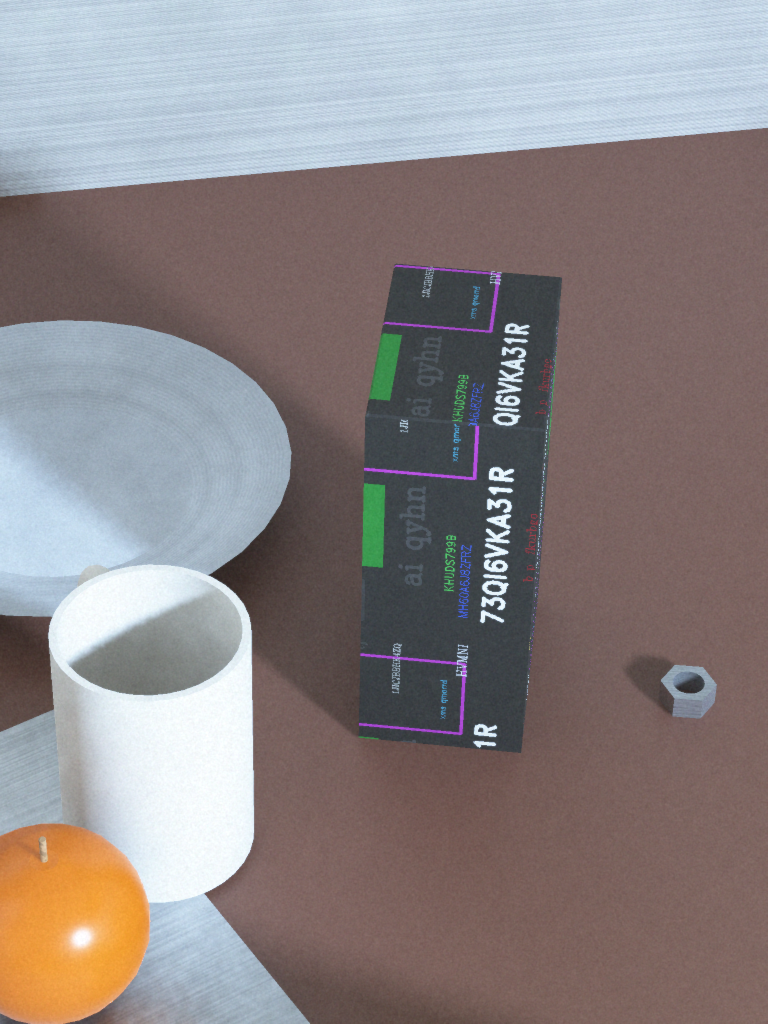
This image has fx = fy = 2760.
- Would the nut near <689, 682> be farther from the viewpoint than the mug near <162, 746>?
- yes
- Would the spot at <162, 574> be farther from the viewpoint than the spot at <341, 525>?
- no
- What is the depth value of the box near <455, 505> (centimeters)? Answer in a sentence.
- Its depth is about 99.4 cm.
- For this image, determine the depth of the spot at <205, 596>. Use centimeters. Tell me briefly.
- Around 99.3 cm.
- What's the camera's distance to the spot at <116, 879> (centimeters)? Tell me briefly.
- 93.8 cm, roughly.
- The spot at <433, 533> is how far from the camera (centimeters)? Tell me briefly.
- Maybe 100.4 cm.
